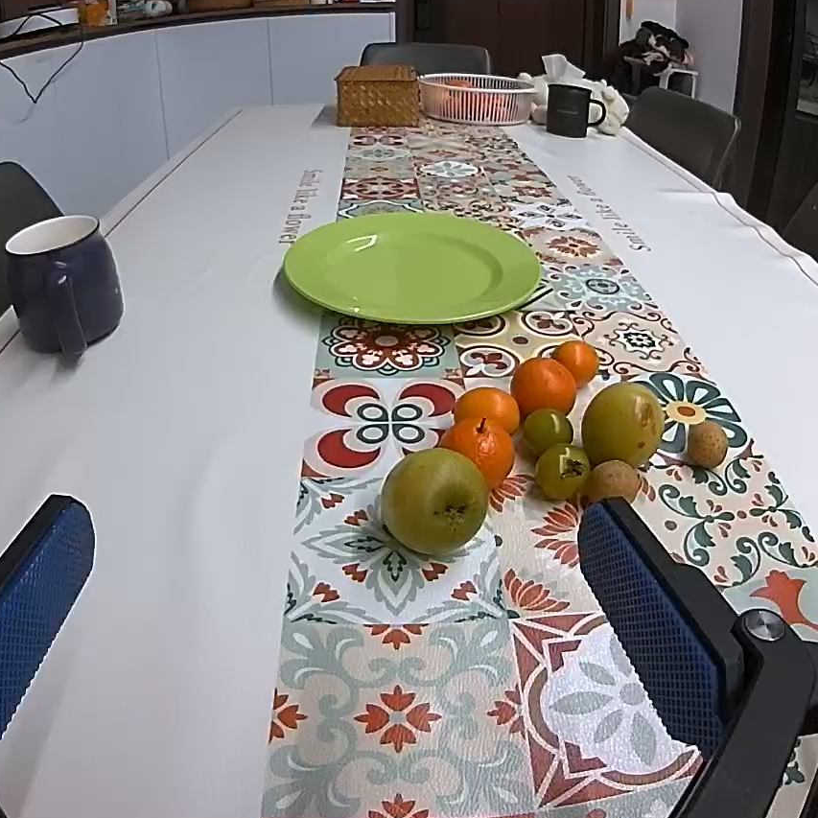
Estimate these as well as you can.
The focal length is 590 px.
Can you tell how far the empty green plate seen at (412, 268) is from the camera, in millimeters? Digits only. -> 516
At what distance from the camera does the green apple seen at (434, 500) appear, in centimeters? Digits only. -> 24.4
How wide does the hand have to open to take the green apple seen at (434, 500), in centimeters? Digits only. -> 4.9
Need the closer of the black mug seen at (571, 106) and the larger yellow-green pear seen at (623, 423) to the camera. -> larger yellow-green pear
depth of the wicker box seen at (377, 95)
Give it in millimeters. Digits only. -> 1042
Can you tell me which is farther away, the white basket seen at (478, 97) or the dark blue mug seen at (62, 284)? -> white basket
